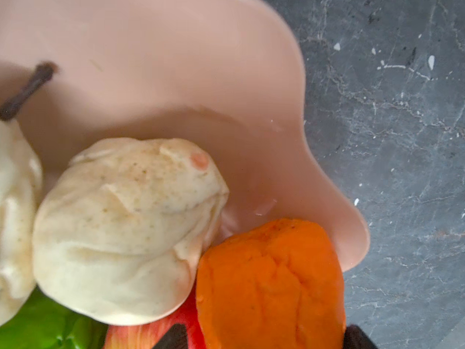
**Question:** Where does the red apple lie vertically with respect to the gripper's line of approach, according to the wrist camera? I need it in m. Use signs: + is down.
**Answer:** +0.009

**Question:** Measure the sideways offset of the red apple from the jaws. I need it in m. Use signs: + is right.
**Answer:** -0.054

**Question:** What's the camera depth reading for the red apple? I need it in m.
**Answer:** 0.101

